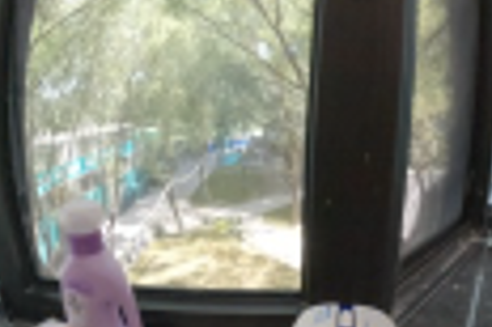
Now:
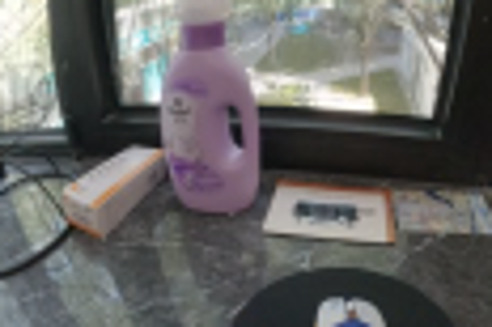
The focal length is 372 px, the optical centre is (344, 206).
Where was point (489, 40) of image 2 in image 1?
[337, 218]
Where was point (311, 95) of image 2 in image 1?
[191, 278]
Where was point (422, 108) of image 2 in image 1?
[291, 282]
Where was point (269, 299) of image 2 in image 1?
out of view
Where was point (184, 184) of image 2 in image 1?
out of view
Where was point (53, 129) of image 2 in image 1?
out of view
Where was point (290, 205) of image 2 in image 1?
out of view
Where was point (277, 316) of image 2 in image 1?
out of view
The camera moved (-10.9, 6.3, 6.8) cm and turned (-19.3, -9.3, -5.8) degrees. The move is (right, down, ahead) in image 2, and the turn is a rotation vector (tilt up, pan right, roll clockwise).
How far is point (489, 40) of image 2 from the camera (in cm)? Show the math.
Same point in image 1: (337, 218)
Lens distortion: too large to triangulate
Depth ≈ 42.1 cm
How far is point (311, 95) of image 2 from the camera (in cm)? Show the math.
Same point in image 1: (191, 278)
Lens distortion: too large to triangulate
Depth ≈ 54.2 cm
